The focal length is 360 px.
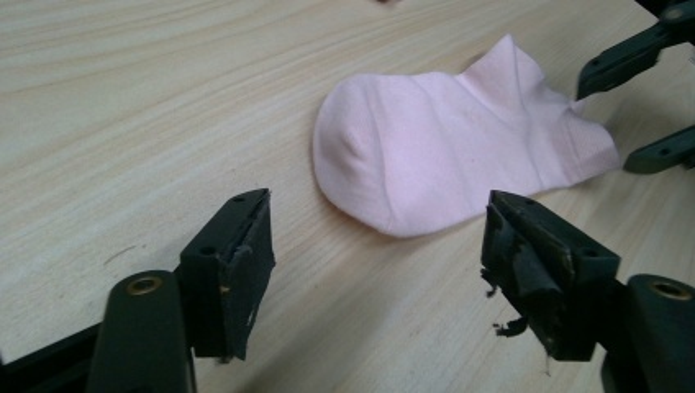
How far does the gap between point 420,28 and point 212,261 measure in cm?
20.4

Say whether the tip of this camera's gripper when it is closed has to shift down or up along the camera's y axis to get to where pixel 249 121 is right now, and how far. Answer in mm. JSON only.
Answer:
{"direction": "up", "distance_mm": 39}

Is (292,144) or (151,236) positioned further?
(292,144)

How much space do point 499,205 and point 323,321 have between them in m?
0.067

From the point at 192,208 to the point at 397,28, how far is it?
0.160 m

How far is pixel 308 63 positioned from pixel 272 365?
13.5cm

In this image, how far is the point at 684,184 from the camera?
226 mm

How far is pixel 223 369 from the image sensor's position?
0.104 m

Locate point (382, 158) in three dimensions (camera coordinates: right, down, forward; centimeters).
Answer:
(1.5, -1.7, 15.5)

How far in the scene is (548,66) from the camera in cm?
24.4

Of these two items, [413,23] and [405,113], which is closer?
[405,113]

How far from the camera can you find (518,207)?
0.283 ft

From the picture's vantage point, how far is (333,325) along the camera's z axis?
119mm

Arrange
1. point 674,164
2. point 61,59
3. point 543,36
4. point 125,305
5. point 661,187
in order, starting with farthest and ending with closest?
point 543,36 > point 661,187 > point 674,164 > point 61,59 > point 125,305

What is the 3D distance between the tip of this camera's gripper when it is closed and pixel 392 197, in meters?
0.039

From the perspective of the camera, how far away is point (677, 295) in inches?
2.37

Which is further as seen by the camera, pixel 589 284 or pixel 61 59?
pixel 61 59

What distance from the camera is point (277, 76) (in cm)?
16.5

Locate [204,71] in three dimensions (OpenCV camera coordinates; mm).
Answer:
(-62, -54, 153)

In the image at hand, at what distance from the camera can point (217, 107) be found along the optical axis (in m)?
0.146

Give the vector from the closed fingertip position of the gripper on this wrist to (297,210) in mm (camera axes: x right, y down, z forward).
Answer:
(-29, -2, 22)

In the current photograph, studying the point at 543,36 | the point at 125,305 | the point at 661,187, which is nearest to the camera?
the point at 125,305

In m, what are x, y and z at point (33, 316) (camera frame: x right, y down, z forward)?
(-0.086, 0.033, 0.096)

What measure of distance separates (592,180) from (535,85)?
0.063m

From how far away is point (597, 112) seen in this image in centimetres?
23.5

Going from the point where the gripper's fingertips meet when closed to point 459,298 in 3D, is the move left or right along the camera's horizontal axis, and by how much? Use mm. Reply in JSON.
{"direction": "right", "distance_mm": 34}

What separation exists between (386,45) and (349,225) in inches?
4.59
